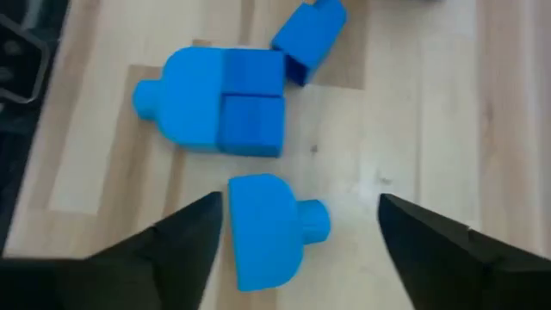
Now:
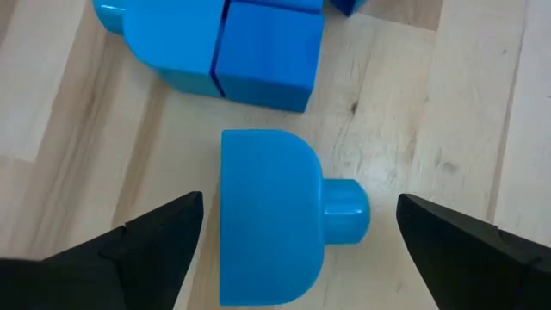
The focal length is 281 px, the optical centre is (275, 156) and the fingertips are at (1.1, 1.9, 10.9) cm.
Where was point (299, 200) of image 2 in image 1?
[282, 216]
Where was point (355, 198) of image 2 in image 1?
[319, 211]
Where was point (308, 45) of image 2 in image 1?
[276, 118]
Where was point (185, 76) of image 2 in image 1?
[199, 144]
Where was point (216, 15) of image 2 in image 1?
[216, 105]
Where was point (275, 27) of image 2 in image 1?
[254, 109]
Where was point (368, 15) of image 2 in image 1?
[316, 84]
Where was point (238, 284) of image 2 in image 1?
[250, 276]
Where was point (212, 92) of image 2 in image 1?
[215, 150]
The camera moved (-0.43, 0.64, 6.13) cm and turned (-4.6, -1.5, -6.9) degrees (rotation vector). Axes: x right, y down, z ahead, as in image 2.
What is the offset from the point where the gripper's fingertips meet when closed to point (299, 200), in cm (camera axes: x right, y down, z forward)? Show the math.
Same point in image 1: (282, 216)
Lens distortion: small
Corrected for the turn = (282, 216) rotated by (4.6, 1.5, 6.9) degrees = (283, 194)
Shift in x = 283 - 299 = -16 px
Pixels from centre = 283 - 275 = 8 px
Depth = (focal length * move right - pixels from centre * move ahead) / shift = (281 * (-0.43) - 8 * 6.13) / (-16) = (-120.83 - 49.04) / (-16) = -169.87 / (-16) = 10.6 cm
Right of the camera = (x - centre x) * depth / focal length = (299 - 275) * 10.6 / 281 = 0.9 cm
Down from the camera = (y - centre y) * depth / focal length = (200 - 156) * 10.6 / 281 = 1.7 cm
From the fingertips = (right, down, depth) - fingertips = (0.9, 1.7, 10.6) - (1.1, 1.9, 10.9) = (-0.2, -0.2, -0.3) cm
Between the fingers? yes
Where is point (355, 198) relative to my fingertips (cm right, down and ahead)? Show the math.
Same point in image 1: (319, 211)
Lens distortion: small
Corrected for the turn = (319, 211) rotated by (4.6, 1.5, 6.9) degrees = (320, 193)
Shift in x = 320 - 355 = -35 px
Pixels from centre = 320 - 275 = 45 px
Depth = (focal length * move right - pixels from centre * move ahead) / shift = (281 * (-0.43) - 45 * 6.13) / (-35) = (-120.83 - 275.85) / (-35) = -396.68 / (-35) = 11.3 cm
Right of the camera = (x - centre x) * depth / focal length = (355 - 275) * 11.3 / 281 = 3.2 cm
Down from the camera = (y - centre y) * depth / focal length = (198 - 156) * 11.3 / 281 = 1.7 cm
From the fingertips = (right, down, depth) - fingertips = (3.2, 1.7, 11.3) - (1.1, 1.9, 10.9) = (2.1, -0.2, 0.4) cm
Between the fingers? maybe
